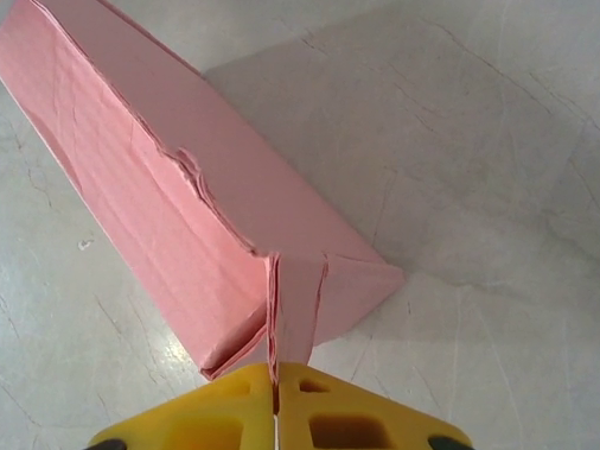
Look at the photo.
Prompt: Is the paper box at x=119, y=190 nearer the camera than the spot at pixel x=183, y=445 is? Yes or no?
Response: no

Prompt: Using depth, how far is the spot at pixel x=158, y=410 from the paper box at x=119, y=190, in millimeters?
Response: 75 mm

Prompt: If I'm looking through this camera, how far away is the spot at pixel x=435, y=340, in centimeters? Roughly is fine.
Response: 20 cm

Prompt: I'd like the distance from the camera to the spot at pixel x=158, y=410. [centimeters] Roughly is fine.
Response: 7 cm

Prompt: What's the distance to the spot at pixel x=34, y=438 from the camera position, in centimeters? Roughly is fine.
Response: 26 cm

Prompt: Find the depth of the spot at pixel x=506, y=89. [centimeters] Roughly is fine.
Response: 20 cm

